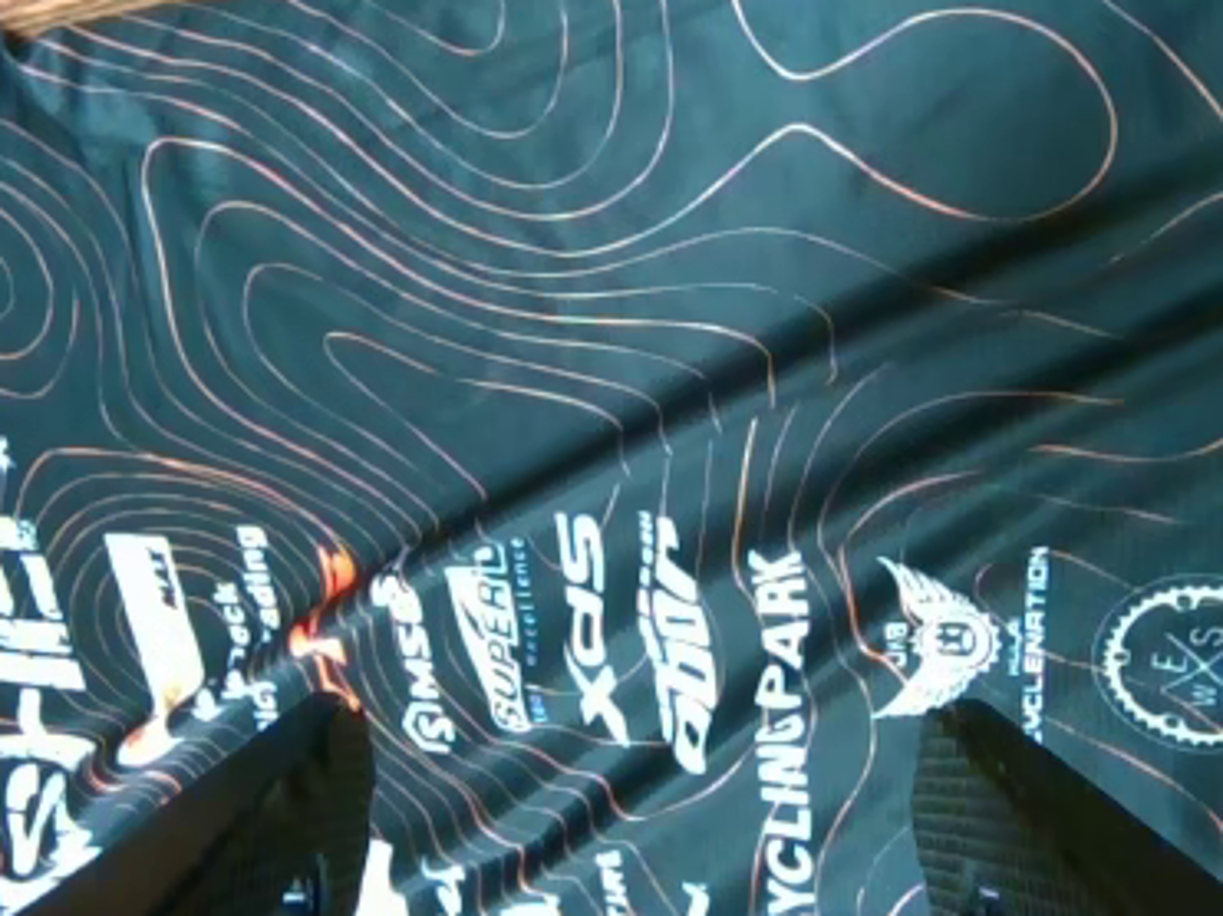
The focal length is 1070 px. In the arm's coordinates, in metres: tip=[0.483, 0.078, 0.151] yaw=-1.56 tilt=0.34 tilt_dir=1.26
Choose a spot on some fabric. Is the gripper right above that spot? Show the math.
Fabric: pixel (888, 285)
Going straight down, the gripper lands at: (869, 303)
Gap right in the picture ≈ 0.004 m
Gap up in the picture ≈ 0.005 m
Picture right, in the arm's axes = (cos(yaw), sin(yaw)) = (cos(-1.56), sin(-1.56)) = (0.011, -1.000)
Picture up, in the arm's axes = (-sin(yaw), cos(yaw)) = (1.000, 0.011)
Move = gap right × picture right + gap up × picture up = 0.004 × (0.011, -1.000) + 0.005 × (1.000, 0.011) = (0.005, -0.004) m
New position = tip + move = (0.483, 0.078) + (0.005, -0.004) = (0.488, 0.074) m
Distance to move = √(0.005² + (-0.004)²) = 0.006 m
Lined up (within 0.02 m)? 0.006 < 0.02, so yes
